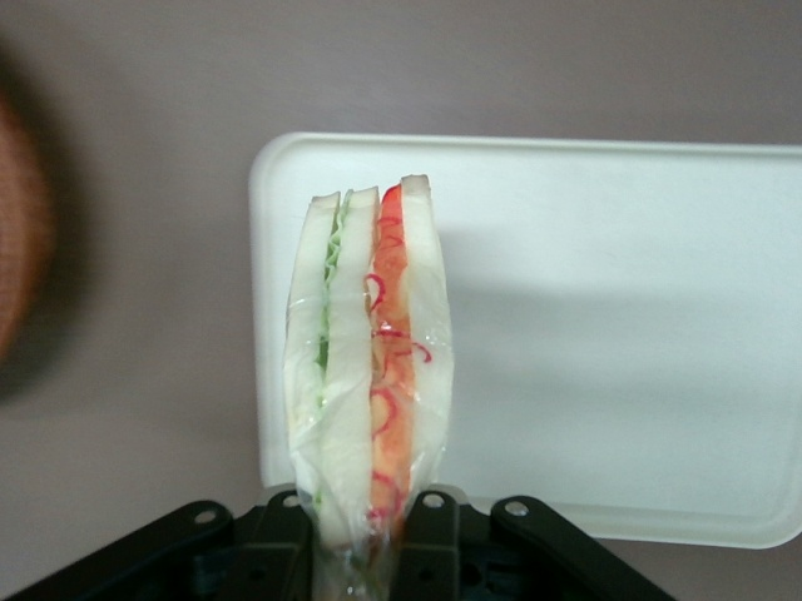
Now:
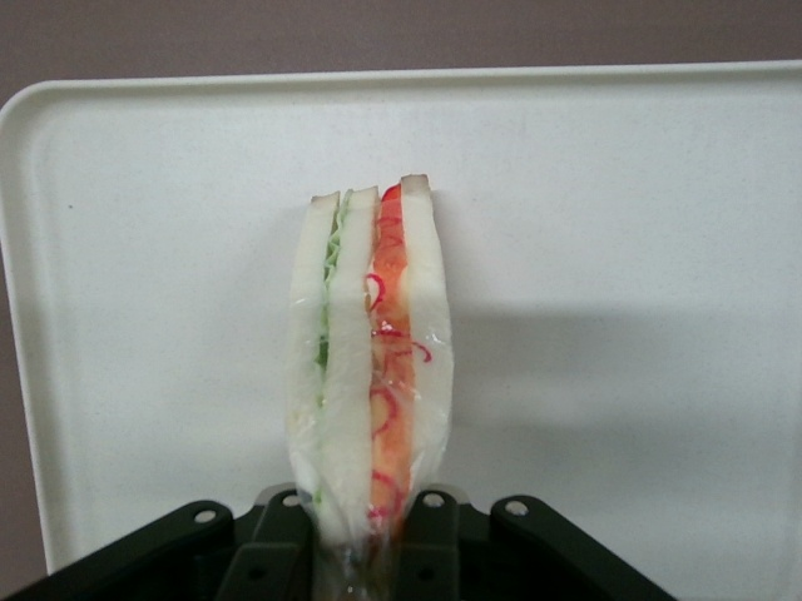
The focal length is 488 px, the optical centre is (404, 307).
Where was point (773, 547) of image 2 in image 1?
[777, 481]
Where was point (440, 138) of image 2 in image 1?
[574, 186]
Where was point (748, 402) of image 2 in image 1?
[771, 380]
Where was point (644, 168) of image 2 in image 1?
[715, 215]
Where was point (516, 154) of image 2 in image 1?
[626, 200]
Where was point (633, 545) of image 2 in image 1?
[678, 474]
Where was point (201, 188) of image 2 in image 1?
hidden
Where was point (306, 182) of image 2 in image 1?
[476, 211]
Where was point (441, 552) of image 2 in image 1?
on the gripper
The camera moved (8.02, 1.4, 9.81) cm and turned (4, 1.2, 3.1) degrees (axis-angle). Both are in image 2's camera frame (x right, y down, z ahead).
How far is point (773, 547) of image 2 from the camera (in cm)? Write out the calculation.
In image 1: (777, 481)
Lens distortion: small
Corrected for the turn = (777, 481) rotated by (-4, -1.2, -3.1) degrees = (780, 497)
Parallax in y = 497 - 547 = -50 px
Pixels from centre = 497 - 307 = 190 px
Depth = (focal length × move down - pixels from centre × move ahead) / parallax = (488 × 1.4 - 190 × 9.81) / (-50) = (683.2 - 1863.9) / (-50) = -1180.7 / (-50) = 23.6 cm
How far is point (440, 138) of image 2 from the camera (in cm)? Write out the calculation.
In image 1: (574, 186)
Lens distortion: small
Corrected for the turn = (574, 186) rotated by (-4, -1.2, -3.1) degrees = (554, 214)
Parallax in x = 554 - 440 = 114 px
Pixels from centre = 554 - 404 = 150 px
Depth = (focal length × move right - pixels from centre × move ahead) / parallax = (488 × 8.02 - 150 × 9.81) / 114 = (3913.76 - 1471.5) / 114 = 2442.26 / 114 = 21.4 cm
